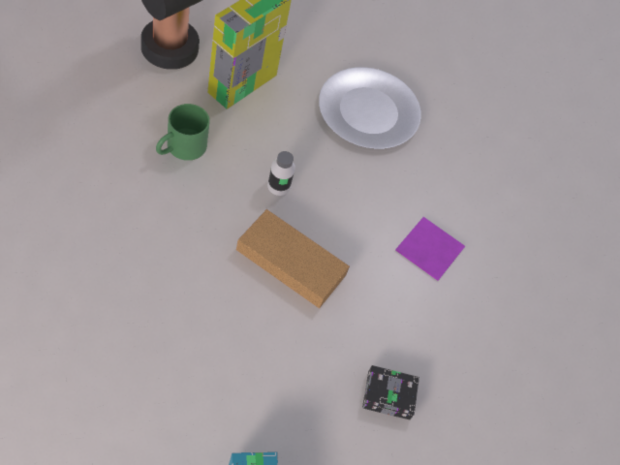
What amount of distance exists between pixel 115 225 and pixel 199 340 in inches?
10.60

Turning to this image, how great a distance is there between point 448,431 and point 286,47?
2.876 ft

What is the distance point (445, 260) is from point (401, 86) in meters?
0.417

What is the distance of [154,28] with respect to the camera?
67.94 inches

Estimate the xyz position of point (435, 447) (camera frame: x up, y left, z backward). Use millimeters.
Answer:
(-356, -208, -1436)

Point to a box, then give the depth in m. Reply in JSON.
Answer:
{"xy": [390, 392], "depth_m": 1.443}

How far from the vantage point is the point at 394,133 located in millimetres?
1765

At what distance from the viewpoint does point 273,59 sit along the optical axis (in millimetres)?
1743

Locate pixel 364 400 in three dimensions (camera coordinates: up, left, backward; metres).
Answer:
(-0.280, -0.091, -1.443)

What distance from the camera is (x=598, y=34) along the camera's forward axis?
6.690ft

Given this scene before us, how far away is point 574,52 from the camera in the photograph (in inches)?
78.46

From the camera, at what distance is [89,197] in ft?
5.179

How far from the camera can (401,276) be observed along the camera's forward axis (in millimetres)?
1599

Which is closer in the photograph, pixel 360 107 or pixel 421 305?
pixel 421 305

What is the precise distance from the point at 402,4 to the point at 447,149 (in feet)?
1.357

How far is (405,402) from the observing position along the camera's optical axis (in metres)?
1.438

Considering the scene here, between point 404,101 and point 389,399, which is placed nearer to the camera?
point 389,399

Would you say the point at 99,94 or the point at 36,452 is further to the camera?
the point at 99,94
